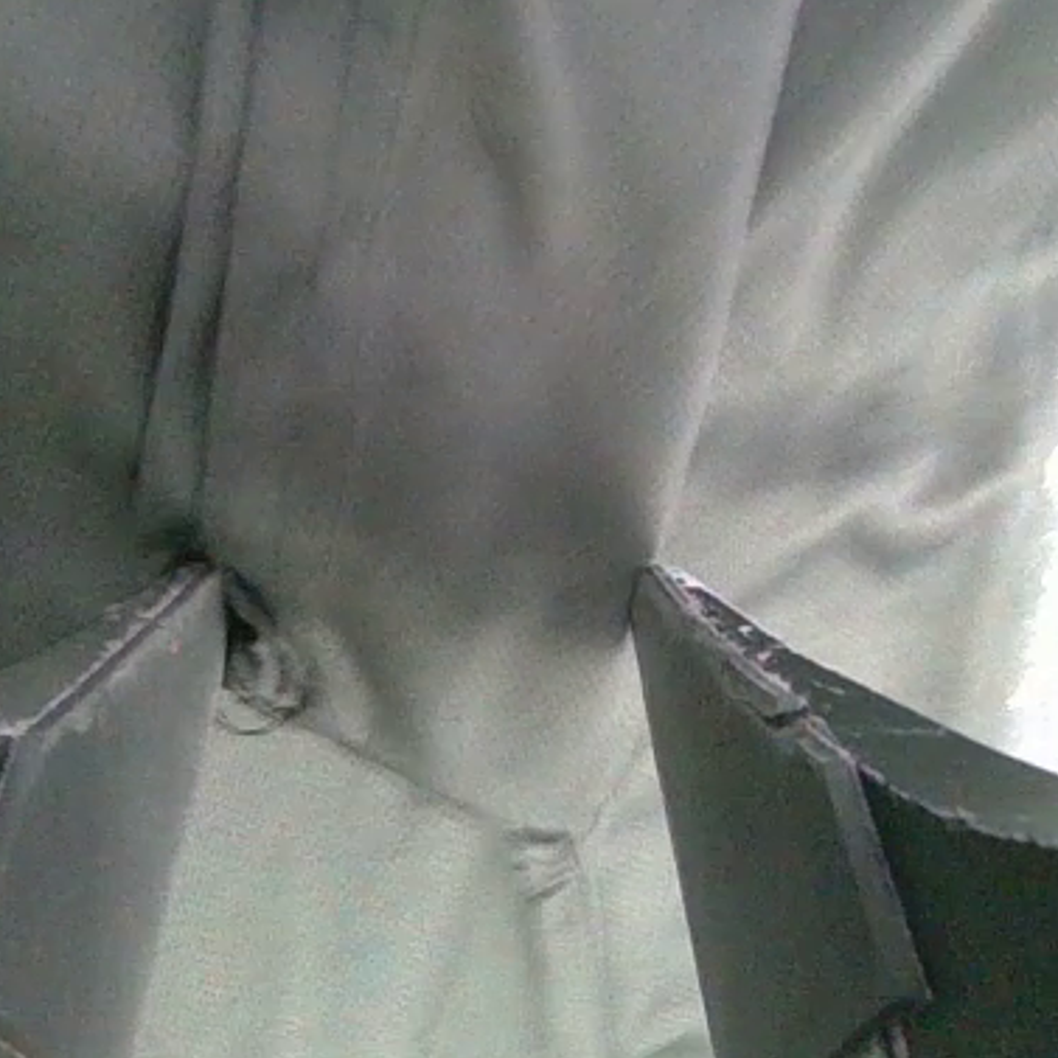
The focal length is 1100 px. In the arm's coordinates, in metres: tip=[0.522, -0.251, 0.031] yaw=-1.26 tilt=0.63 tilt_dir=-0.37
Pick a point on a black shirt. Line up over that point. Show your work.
Black shirt: pixel (458, 195)
Spot straight below the gripper: (399, 576)
Offset right in the image ≈ 0.009 m
Offset up in the image ≈ 0.053 m
Image right, in the arm's axes = (cos(yaw), sin(yaw)) = (cos(-1.26), sin(-1.26)) = (0.306, -0.952)
Image up, in the arm's axes = (-sin(yaw), cos(yaw)) = (0.952, 0.306)
Move = offset right × image right + offset up × image up = 0.009 × (0.306, -0.952) + 0.053 × (0.952, 0.306) = (0.053, 0.008) m
Goal = tip + move = (0.522, -0.251) + (0.053, 0.008) = (0.575, -0.243) m
Distance to move = √(0.053² + 0.008²) = 0.054 m
Lined up already (within 0.02 m)? 0.054 ≥ 0.02, so no
